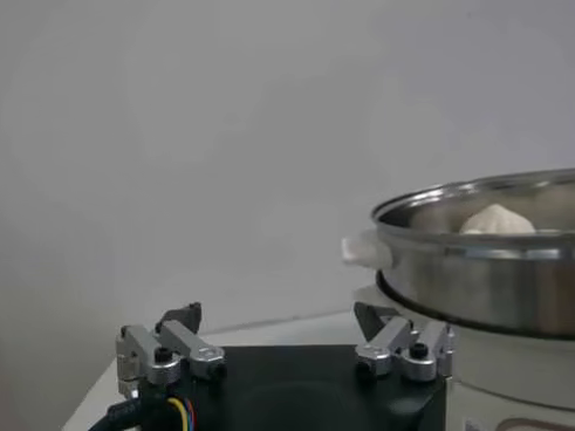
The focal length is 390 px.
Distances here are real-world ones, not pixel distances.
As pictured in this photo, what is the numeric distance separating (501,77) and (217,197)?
0.498 meters

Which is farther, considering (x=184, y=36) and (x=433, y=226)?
(x=184, y=36)

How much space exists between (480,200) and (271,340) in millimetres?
381

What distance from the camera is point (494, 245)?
0.262 meters

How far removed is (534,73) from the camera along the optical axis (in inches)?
25.43

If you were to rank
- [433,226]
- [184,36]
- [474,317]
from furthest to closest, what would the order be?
[184,36] → [433,226] → [474,317]

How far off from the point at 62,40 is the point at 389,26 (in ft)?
1.722

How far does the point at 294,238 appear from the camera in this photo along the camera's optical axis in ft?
2.227

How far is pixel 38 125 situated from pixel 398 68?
1.983 ft

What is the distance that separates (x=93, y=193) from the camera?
2.116ft

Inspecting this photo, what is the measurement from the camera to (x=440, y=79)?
0.640m

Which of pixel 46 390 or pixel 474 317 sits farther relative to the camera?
pixel 46 390

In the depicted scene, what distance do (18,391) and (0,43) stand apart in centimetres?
64.0

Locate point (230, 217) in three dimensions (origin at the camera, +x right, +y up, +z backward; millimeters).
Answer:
(-101, -3, -665)

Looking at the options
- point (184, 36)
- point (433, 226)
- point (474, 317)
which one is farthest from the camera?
point (184, 36)

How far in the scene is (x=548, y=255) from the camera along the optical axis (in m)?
0.249

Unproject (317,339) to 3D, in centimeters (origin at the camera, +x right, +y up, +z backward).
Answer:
(4.8, -20.1, -63.2)

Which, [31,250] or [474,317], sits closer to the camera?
[474,317]

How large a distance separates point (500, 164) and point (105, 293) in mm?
722

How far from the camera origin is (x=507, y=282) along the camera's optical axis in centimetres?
26.4

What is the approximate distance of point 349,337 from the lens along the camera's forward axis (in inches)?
24.50

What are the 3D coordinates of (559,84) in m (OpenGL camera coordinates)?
(0.430, 0.207, -0.652)

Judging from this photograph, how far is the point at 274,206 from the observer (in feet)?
2.184
